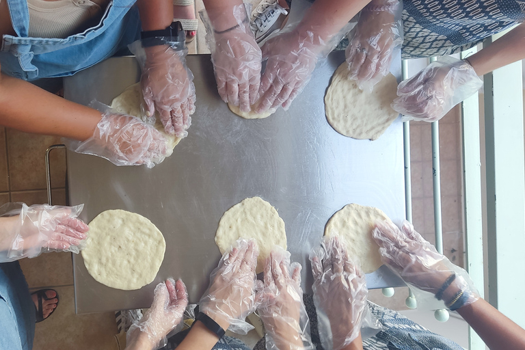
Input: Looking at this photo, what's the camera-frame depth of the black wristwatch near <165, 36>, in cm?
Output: Its depth is about 67cm.
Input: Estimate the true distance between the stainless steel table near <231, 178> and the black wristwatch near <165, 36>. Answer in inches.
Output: approx 12in
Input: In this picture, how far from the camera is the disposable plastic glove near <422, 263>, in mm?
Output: I'd estimate 744mm.
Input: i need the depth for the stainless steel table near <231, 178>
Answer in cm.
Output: Approximately 76cm.
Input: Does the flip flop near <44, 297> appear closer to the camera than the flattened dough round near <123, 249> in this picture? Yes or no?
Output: no
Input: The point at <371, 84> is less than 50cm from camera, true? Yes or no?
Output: no
